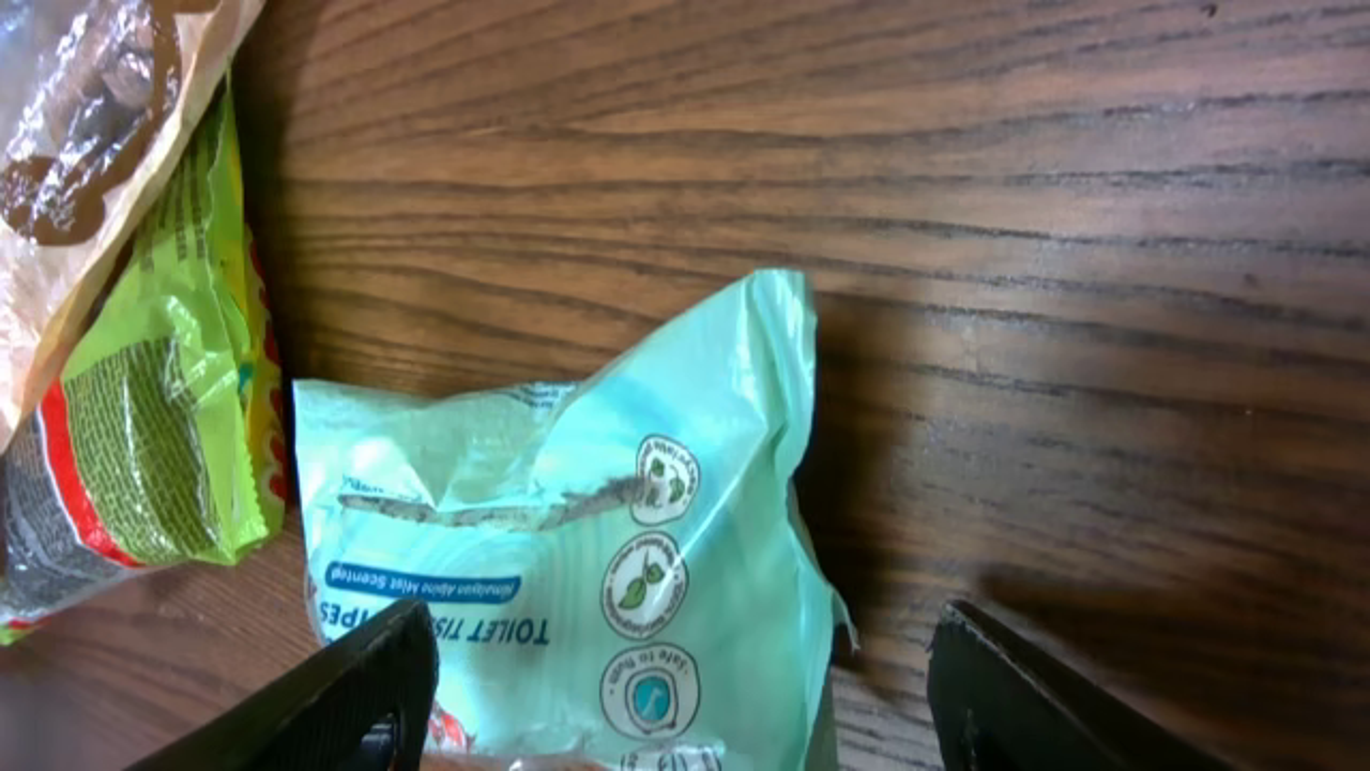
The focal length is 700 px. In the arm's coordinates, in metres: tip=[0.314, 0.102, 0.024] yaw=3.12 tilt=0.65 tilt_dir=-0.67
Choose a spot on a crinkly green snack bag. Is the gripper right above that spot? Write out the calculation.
Crinkly green snack bag: pixel (572, 510)
Where the gripper would land: (677, 637)
Offset right in the image: about -0.022 m
Offset up in the image: about 0.014 m
Image right, in the arm's axes = (cos(yaw), sin(yaw)) = (cos(3.12), sin(3.12)) = (-1.000, 0.022)
Image up, in the arm's axes = (-sin(yaw), cos(yaw)) = (-0.022, -1.000)
Move = offset right * image right + offset up * image up = -0.022 * (-1.000, 0.022) + 0.014 * (-0.022, -1.000) = (0.022, -0.014) m
Target = tip + move = (0.314, 0.102) + (0.022, -0.014) = (0.336, 0.088) m
Length of the move = sqrt(0.022^2 + (-0.014)^2) = 0.026 m
Lined up (within 0.02 m)? 0.026 >= 0.02, so no
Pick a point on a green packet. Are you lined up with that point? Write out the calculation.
Green packet: pixel (144, 457)
Where the gripper would land: (677, 637)
Offset right in the image: about -0.177 m
Offset up in the image: about 0.008 m
Image right, in the arm's axes = (cos(yaw), sin(yaw)) = (cos(3.12), sin(3.12)) = (-1.000, 0.022)
Image up, in the arm's axes = (-sin(yaw), cos(yaw)) = (-0.022, -1.000)
Move = offset right * image right + offset up * image up = -0.177 * (-1.000, 0.022) + 0.008 * (-0.022, -1.000) = (0.177, -0.012) m
Target = tip + move = (0.314, 0.102) + (0.177, -0.012) = (0.491, 0.090) m
Length of the move = sqrt(0.177^2 + (-0.012)^2) = 0.177 m
Lined up (within 0.02 m)? 0.177 >= 0.02, so no
